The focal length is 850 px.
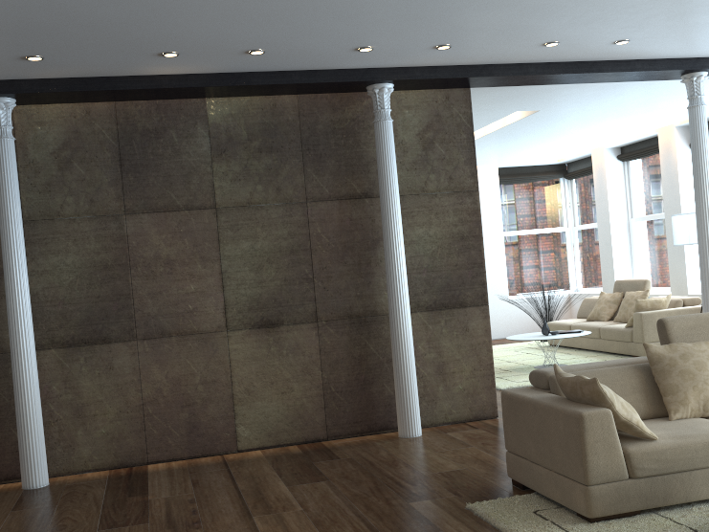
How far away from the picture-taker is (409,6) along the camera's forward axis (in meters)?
5.28

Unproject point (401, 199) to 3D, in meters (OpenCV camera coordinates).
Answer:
(0.40, -0.57, 7.28)

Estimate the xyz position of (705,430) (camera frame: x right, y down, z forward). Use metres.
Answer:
(1.88, 0.88, 4.55)

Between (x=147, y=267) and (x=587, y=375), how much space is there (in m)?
3.55

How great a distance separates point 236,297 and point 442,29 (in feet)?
8.73

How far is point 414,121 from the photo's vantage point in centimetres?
732

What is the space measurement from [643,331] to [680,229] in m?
1.34

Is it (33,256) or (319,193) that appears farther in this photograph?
(319,193)

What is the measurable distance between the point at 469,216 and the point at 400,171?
0.73 meters

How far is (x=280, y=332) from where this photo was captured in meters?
6.99

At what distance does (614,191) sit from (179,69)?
30.0 feet

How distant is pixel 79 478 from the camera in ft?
21.0

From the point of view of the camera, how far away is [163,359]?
22.2 feet

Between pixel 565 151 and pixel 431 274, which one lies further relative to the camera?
pixel 565 151

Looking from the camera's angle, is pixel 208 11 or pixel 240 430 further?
pixel 240 430

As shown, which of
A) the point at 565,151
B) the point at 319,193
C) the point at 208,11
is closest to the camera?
the point at 208,11

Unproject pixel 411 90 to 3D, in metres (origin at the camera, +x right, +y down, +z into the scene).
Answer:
(0.49, -1.51, 7.33)

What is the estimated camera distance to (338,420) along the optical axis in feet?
23.3

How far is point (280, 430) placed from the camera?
6.97 m

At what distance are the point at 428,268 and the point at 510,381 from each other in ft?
8.97

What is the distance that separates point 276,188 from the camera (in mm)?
7019

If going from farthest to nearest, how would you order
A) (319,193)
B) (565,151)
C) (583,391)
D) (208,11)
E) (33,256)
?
(565,151) → (319,193) → (33,256) → (208,11) → (583,391)

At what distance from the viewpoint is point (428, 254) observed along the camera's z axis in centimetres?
732
